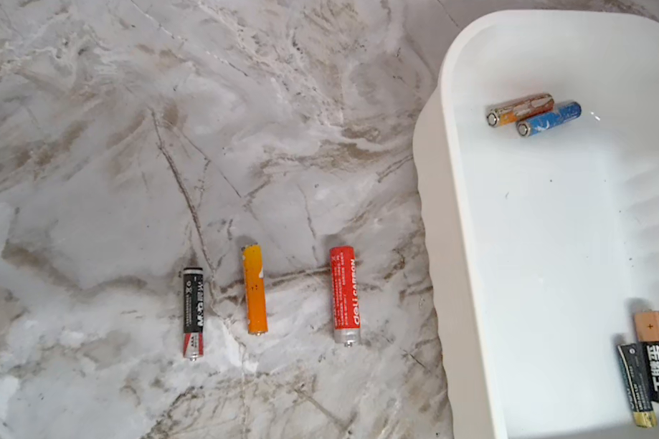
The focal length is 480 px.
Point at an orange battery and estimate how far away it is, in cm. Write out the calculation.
Location: (254, 290)
Edges: (252, 246), (258, 333)
Size in pixels = √((258 − 252)² + (333 − 246)²) = 87 px
Actual size ≈ 4.2 cm
Distance = focal length × actual size / size in pixels = 480 × 4.2 / 87 = 23.2 cm
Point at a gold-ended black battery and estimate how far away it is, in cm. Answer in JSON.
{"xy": [634, 382], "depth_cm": 27.5}
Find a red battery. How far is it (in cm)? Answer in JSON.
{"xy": [343, 295], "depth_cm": 25.0}
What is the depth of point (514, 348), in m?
0.274
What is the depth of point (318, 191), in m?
0.273
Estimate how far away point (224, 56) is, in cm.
28.0
